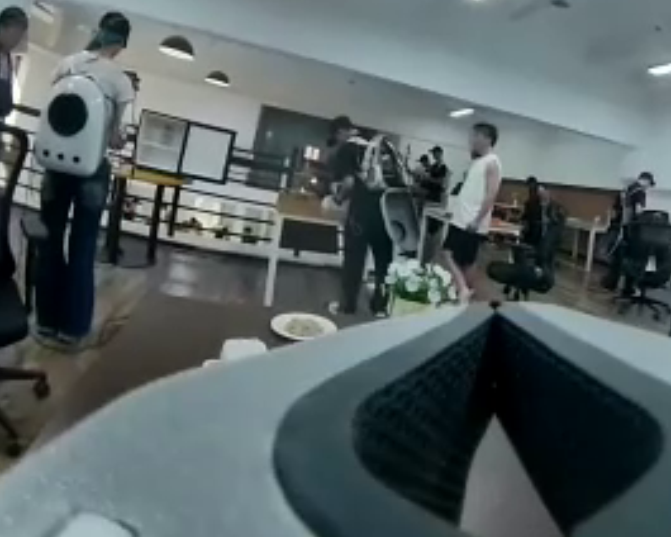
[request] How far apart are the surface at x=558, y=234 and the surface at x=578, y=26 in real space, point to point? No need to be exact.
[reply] approximately 2.9 m
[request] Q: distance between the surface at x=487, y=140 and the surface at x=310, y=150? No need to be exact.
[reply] approximately 4.6 m
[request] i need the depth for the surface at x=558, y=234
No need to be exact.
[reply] approximately 3.0 m
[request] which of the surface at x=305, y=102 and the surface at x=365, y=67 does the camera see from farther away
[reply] the surface at x=305, y=102
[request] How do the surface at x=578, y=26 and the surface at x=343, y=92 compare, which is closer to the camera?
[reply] the surface at x=578, y=26
